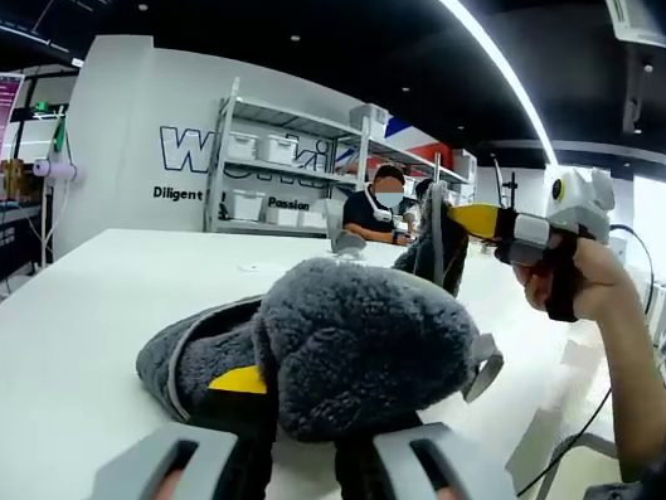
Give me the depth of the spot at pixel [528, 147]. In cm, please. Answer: 402
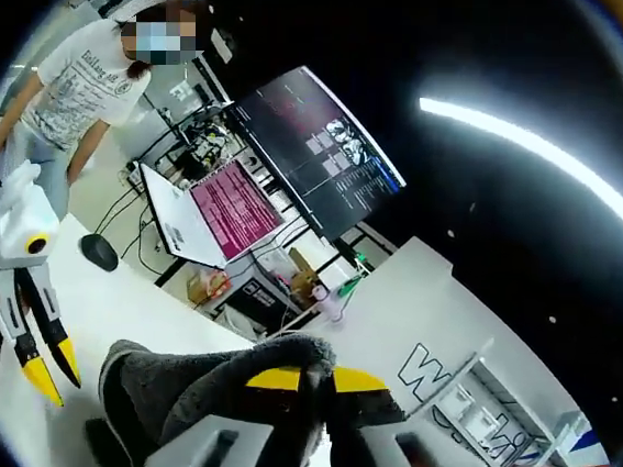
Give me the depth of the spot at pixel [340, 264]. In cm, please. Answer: 390
